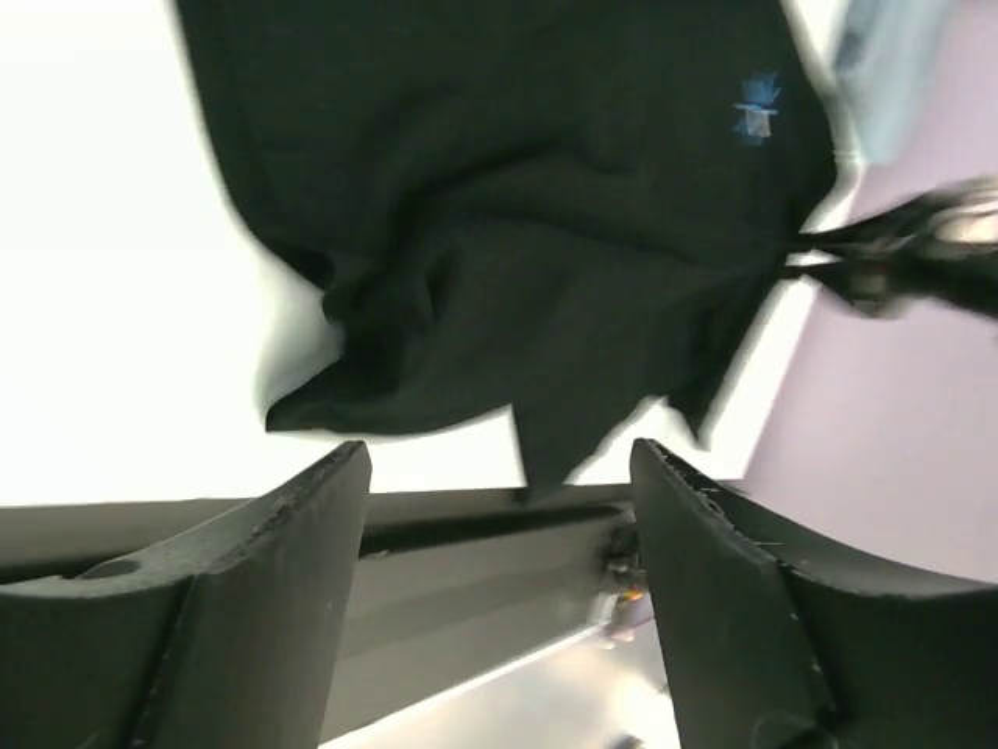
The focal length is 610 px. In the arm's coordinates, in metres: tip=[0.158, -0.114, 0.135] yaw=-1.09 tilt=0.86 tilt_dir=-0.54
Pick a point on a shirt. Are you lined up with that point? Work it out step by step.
Shirt: pixel (513, 189)
Where the gripper would land if lowered straight down: (256, 311)
Error right in the picture ≈ 0.122 m
Error up in the picture ≈ 0.031 m
Picture right, in the arm's axes = (cos(yaw), sin(yaw)) = (cos(-1.09), sin(-1.09)) = (0.462, -0.887)
Picture up, in the arm's axes = (-sin(yaw), cos(yaw)) = (0.887, 0.462)
Move = error right × picture right + error up × picture up = 0.122 × (0.462, -0.887) + 0.031 × (0.887, 0.462) = (0.084, -0.094) m
Target = tip + move = (0.158, -0.114) + (0.084, -0.094) = (0.242, -0.208) m
Distance to move = √(0.084² + (-0.094)²) = 0.126 m
Lined up (within 0.02 m)? 0.126 ≥ 0.02, so no
